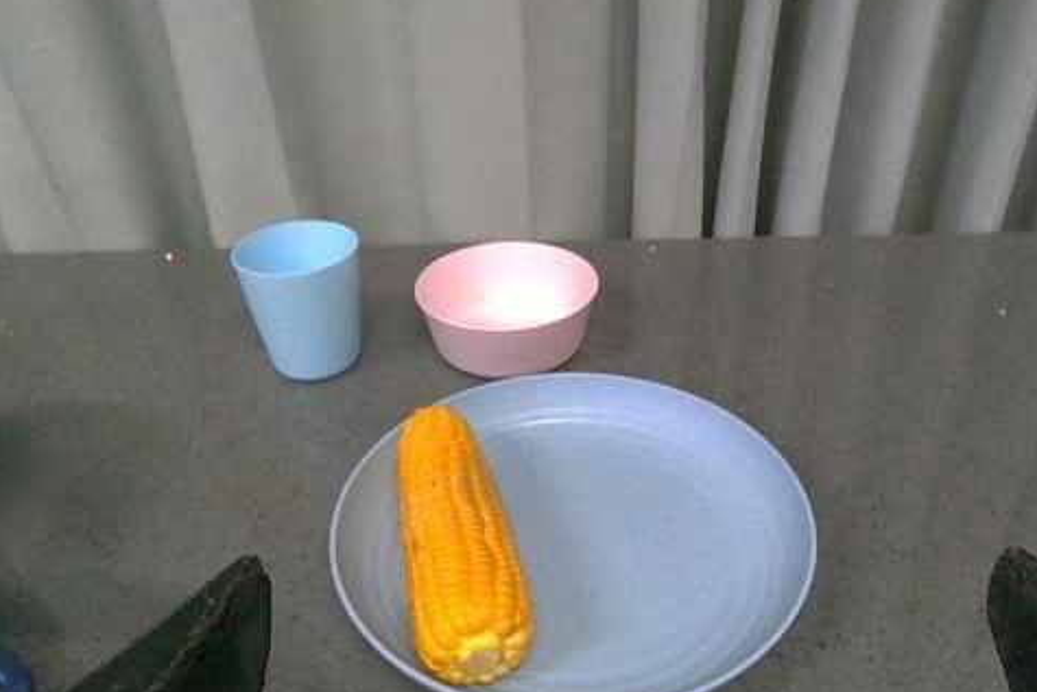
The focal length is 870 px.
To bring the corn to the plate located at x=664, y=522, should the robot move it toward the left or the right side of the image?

right

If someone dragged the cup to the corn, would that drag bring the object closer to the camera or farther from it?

closer

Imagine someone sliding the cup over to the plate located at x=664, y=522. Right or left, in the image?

right

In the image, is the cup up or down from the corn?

up

